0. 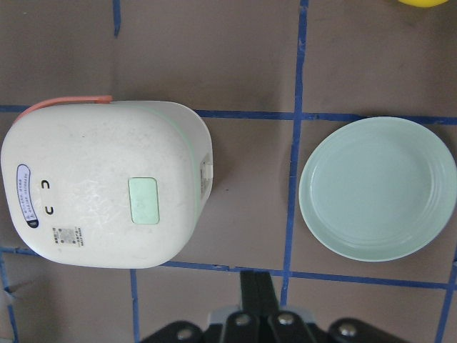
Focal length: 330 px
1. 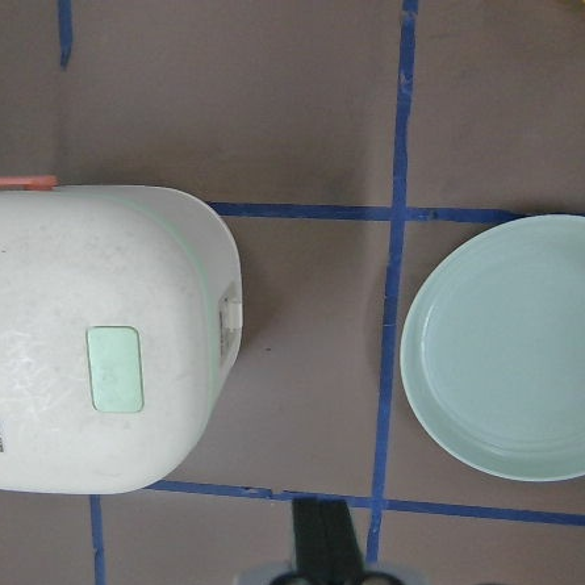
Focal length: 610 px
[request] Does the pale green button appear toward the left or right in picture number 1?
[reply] Left
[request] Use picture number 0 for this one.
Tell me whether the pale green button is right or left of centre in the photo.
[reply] Left
